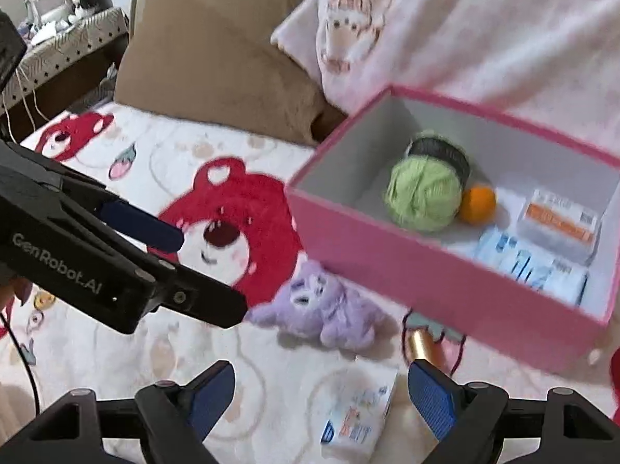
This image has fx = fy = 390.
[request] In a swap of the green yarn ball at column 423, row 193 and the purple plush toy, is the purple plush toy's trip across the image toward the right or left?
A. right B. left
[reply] A.
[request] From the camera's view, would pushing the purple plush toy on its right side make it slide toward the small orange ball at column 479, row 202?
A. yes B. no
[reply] B.
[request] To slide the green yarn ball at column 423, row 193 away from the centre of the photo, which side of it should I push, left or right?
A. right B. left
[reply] B.
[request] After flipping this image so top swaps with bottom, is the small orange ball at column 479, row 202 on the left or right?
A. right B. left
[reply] A.
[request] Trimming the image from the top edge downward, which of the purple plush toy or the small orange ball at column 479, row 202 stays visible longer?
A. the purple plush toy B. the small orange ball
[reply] A.
